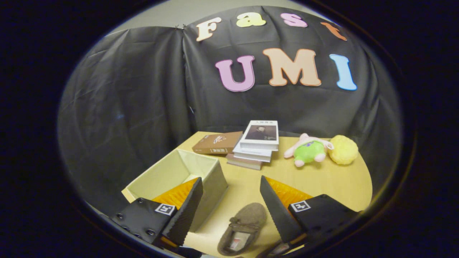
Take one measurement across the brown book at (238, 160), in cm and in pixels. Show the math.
Physical span: about 16.3 cm
Opposite edges: (225, 157), (261, 166)
Apparent span = sqrt((261 - 225)^2 + (166 - 157)^2) = 37 px
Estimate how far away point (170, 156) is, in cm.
37.7
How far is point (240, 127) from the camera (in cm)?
99.0
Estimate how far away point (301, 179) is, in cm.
36.7
